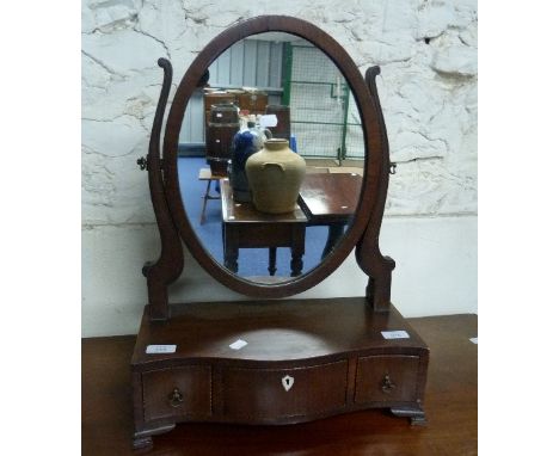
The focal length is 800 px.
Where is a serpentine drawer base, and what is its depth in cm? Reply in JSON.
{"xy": [275, 364], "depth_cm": 109.5}
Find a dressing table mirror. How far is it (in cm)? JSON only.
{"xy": [271, 248], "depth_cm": 117.8}
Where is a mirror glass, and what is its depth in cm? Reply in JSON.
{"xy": [271, 156], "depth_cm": 114.4}
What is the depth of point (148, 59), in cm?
119.6
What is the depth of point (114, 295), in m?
1.30
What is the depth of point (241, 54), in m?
1.10
